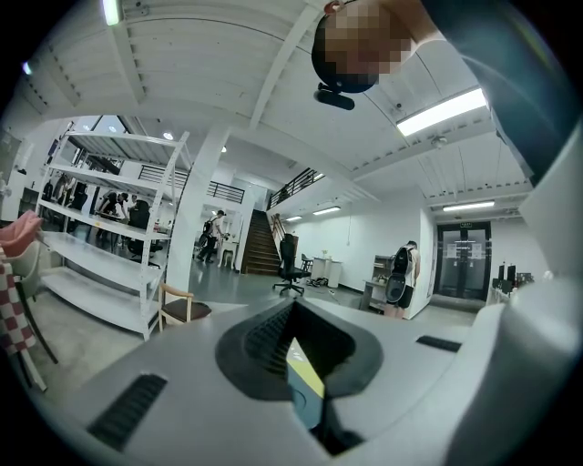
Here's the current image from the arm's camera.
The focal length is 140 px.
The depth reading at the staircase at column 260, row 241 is 4.1 m.
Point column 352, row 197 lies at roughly 3.5 m from the camera.
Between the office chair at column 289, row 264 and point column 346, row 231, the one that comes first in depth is the office chair at column 289, row 264.
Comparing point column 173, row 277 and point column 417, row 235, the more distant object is point column 417, row 235.
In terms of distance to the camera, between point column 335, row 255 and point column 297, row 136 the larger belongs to point column 335, row 255.
